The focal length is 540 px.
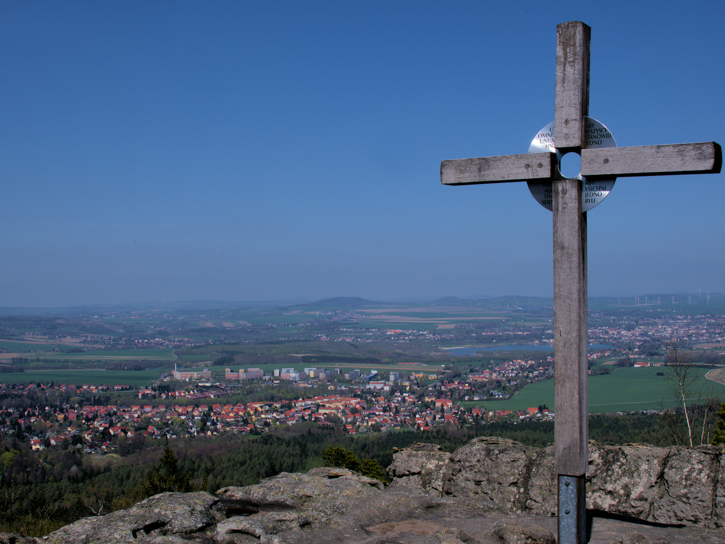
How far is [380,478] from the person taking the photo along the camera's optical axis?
63.2 feet

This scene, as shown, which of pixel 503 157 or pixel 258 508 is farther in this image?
pixel 258 508

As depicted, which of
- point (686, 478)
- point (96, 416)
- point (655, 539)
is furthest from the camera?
point (96, 416)

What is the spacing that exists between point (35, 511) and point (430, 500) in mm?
21845

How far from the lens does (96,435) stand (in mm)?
48863

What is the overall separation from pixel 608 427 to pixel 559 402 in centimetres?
3250

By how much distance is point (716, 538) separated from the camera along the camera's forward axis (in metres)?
5.25

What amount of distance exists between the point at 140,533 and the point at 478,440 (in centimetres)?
492

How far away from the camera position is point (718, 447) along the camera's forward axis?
6.55 metres

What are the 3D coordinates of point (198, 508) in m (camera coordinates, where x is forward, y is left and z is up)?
(6.23, 1.92, -2.76)

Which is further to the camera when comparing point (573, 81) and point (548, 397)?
point (548, 397)

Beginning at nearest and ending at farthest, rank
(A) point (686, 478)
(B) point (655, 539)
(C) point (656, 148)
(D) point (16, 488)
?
(C) point (656, 148)
(B) point (655, 539)
(A) point (686, 478)
(D) point (16, 488)

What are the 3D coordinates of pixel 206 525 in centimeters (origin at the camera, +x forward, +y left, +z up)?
(600, 176, -285)

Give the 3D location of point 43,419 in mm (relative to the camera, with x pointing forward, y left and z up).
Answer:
(57349, 34575, -16029)

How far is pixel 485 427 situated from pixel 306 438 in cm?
1411

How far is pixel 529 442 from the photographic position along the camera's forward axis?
1187 inches

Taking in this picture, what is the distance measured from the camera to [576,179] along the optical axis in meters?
4.14

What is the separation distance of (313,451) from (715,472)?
35.7 meters

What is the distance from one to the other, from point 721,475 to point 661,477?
0.60 m

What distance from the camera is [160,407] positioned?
209 feet

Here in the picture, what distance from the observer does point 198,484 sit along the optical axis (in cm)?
3003

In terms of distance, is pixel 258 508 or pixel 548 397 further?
pixel 548 397

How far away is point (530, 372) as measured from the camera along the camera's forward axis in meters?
70.7
